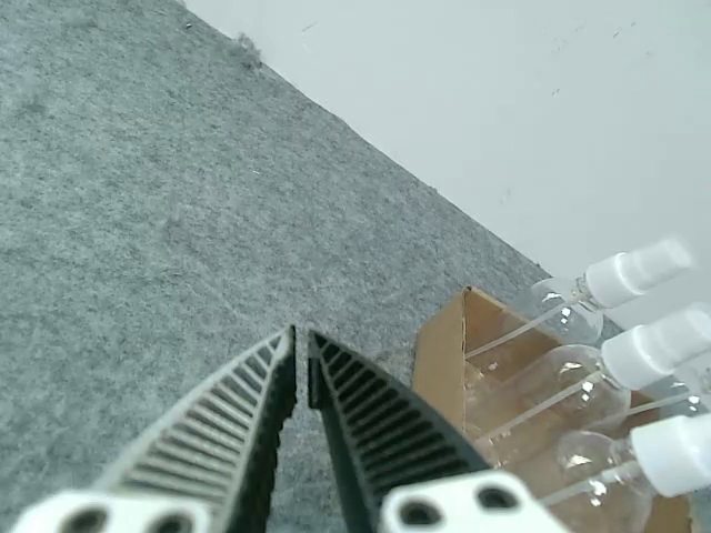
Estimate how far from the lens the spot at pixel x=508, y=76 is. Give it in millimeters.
470 mm
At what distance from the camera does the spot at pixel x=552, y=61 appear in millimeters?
453 mm
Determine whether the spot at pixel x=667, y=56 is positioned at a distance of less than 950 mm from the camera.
Yes
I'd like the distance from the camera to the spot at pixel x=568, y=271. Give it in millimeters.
571 mm
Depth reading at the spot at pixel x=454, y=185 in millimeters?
550 mm
